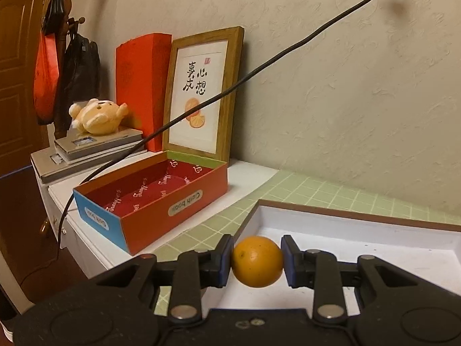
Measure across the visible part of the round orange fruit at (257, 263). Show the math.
Real span ~ 3.0 cm
Opposite edges: (257, 235), (257, 288)
Span in pixels = 288 - 235 = 53 px
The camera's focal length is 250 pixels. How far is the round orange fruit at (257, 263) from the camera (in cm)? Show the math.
Depth = focal length * real span / span in pixels = 250 * 3.0 / 53 = 14.2 cm
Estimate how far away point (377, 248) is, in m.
0.319
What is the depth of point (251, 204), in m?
0.437
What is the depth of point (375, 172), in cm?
49.7
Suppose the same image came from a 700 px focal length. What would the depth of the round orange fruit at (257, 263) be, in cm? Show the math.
Depth = focal length * real span / span in pixels = 700 * 3.0 / 53 = 39.6 cm
